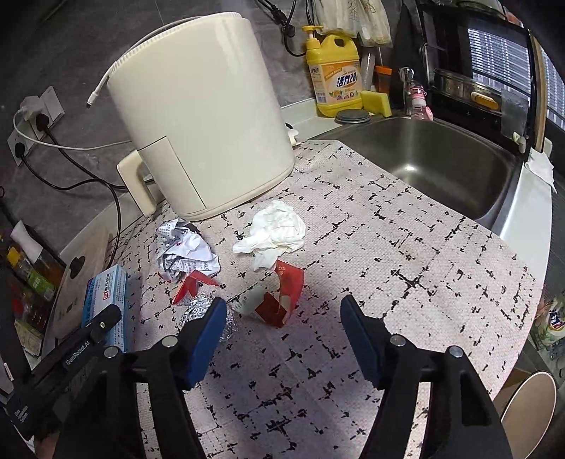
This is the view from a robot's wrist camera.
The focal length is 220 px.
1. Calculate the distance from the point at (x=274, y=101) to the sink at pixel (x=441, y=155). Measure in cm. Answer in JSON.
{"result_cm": 42.7}
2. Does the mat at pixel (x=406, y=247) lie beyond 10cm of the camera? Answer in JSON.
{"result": true}
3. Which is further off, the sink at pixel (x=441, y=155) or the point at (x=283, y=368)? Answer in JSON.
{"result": "sink at pixel (x=441, y=155)"}
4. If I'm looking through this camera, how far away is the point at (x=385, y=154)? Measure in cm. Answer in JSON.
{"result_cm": 45.3}
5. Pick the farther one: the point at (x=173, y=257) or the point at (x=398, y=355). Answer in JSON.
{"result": "point at (x=173, y=257)"}
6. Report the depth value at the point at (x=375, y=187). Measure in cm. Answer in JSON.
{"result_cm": 25.0}
